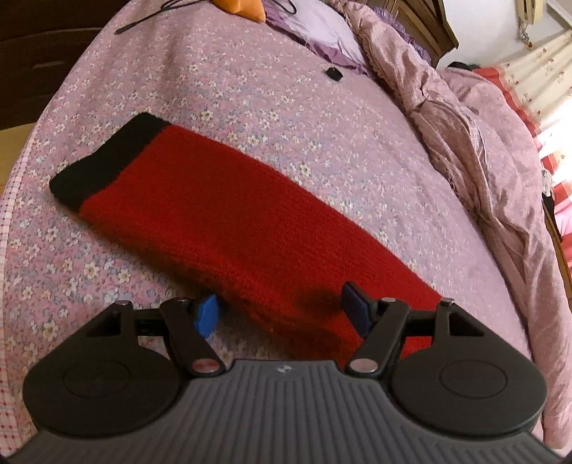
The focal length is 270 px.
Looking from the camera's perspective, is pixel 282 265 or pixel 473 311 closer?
pixel 282 265

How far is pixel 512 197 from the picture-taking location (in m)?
0.499

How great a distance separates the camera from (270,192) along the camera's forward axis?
0.158 m

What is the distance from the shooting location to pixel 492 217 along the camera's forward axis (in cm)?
49.9

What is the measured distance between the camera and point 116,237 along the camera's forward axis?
0.391 ft

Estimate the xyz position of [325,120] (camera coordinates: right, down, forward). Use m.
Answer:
(0.048, -0.129, 0.312)

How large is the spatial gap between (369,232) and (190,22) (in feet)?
1.182

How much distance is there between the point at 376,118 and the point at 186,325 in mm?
483

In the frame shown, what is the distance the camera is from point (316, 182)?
23.0 centimetres

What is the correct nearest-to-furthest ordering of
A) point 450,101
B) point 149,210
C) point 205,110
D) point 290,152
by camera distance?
point 149,210, point 205,110, point 290,152, point 450,101

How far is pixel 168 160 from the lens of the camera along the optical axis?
150mm

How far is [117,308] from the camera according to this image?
8.2cm

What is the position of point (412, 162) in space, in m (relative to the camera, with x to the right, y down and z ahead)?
(0.228, -0.113, 0.441)

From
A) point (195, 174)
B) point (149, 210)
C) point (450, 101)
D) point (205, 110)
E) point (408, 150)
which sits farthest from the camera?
point (450, 101)

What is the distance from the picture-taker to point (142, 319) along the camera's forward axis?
8.3 cm

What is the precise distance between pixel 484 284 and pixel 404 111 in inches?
19.53

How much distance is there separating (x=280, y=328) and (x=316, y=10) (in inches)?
29.67

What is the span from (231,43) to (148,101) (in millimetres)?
188

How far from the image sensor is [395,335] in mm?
74

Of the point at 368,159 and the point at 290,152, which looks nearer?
the point at 290,152

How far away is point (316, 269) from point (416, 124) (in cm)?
62.2

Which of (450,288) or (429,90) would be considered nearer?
(450,288)

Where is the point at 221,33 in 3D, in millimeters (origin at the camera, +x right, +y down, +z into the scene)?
(-91, -270, 298)
